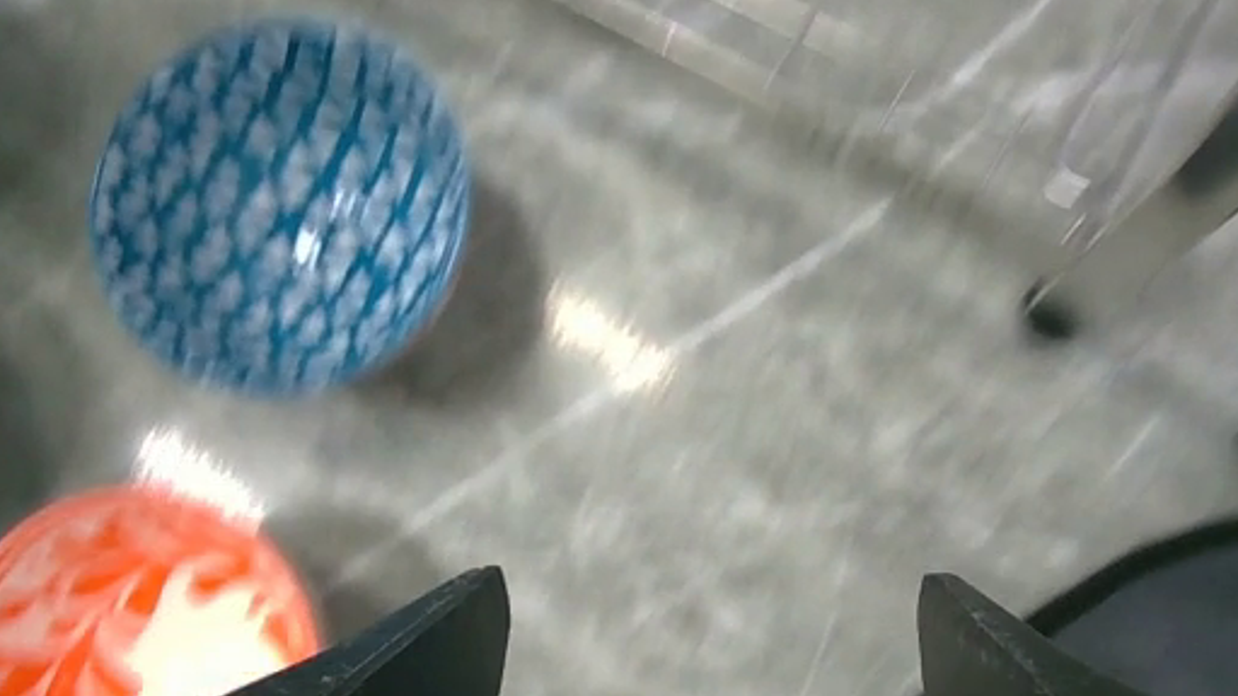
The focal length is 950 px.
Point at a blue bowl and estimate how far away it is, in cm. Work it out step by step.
Position in the image: (279, 201)
Edges: (90, 209), (467, 209)
Span in pixels = 467 − 90 = 377 px
Physical span ≈ 11.5 cm
Distance = focal length × physical span / span in pixels = 950 × 11.5 / 377 = 29.0 cm
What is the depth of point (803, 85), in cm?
35.0
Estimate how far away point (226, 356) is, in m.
0.293
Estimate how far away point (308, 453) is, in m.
0.339
